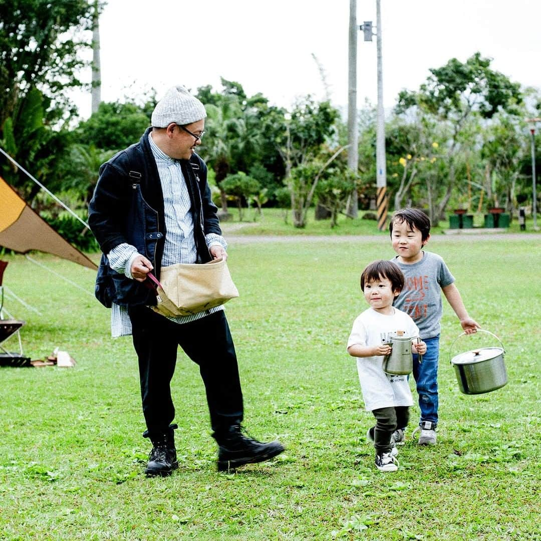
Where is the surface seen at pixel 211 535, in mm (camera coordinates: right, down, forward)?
(-221, 995, 3096)

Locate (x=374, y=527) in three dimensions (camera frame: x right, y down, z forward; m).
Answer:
(0.39, 0.97, 3.10)

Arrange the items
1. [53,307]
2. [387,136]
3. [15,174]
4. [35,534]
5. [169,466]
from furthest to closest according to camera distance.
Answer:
[387,136] → [15,174] → [53,307] → [169,466] → [35,534]

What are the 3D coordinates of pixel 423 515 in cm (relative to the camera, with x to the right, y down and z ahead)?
(60, 96, 321)

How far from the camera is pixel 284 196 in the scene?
2859cm

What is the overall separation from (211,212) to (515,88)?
28.4 meters

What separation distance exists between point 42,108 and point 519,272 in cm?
1175

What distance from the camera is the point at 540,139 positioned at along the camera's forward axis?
91.6 ft

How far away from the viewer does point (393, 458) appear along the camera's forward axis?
385 cm

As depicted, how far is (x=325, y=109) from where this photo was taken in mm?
28000

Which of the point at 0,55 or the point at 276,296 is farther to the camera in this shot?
the point at 0,55

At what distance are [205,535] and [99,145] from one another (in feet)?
89.6

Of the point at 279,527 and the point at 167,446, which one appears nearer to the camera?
the point at 279,527

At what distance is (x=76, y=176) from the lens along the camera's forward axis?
23.0 metres

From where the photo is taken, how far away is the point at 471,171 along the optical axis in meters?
31.8

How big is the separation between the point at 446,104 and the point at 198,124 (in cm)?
2745

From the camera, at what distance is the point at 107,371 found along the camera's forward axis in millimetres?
6984

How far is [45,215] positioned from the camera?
2302cm

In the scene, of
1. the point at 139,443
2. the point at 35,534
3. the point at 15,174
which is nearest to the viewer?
the point at 35,534

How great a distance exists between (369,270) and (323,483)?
1.00 metres

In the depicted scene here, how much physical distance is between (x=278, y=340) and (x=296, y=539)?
537 cm

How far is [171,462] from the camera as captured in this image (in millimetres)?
3861

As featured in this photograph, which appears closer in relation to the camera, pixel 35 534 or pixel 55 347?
pixel 35 534
